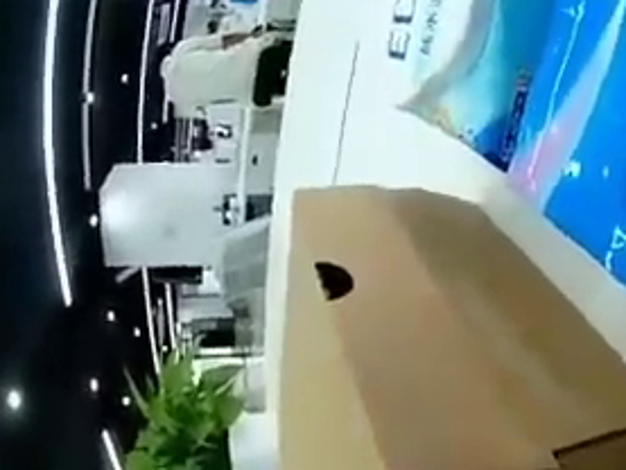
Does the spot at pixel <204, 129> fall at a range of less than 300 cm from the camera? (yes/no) no
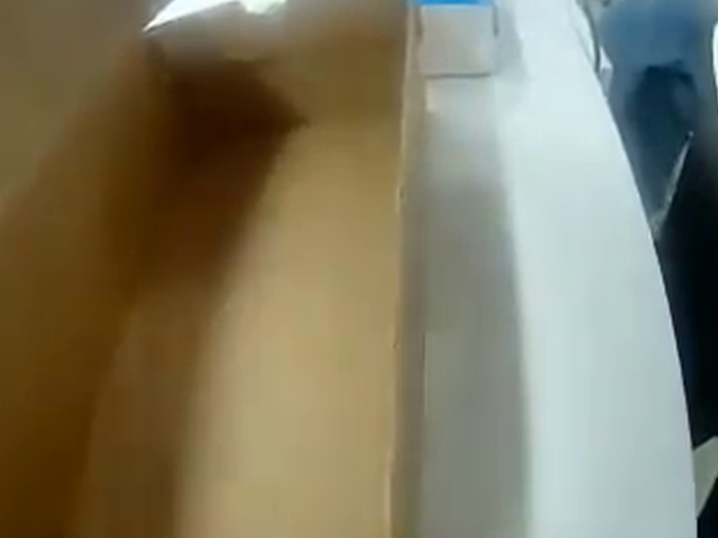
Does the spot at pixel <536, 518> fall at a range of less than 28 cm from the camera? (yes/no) yes
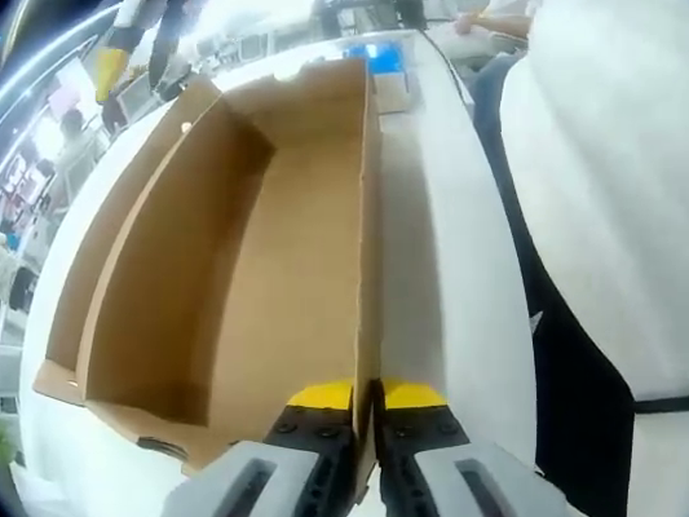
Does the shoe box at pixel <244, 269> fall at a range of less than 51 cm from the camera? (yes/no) yes
